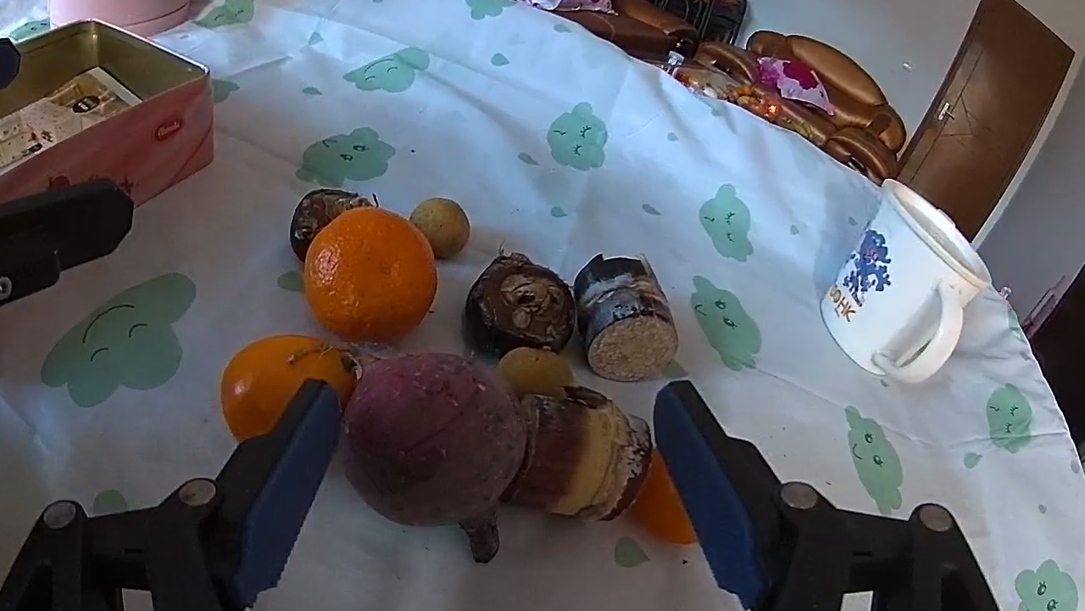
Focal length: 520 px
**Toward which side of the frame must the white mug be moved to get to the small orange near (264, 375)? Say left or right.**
left

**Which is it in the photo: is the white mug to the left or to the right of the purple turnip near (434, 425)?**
right

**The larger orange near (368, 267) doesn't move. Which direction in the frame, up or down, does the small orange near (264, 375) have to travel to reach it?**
up

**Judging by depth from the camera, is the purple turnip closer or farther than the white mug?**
closer

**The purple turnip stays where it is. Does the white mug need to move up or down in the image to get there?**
down

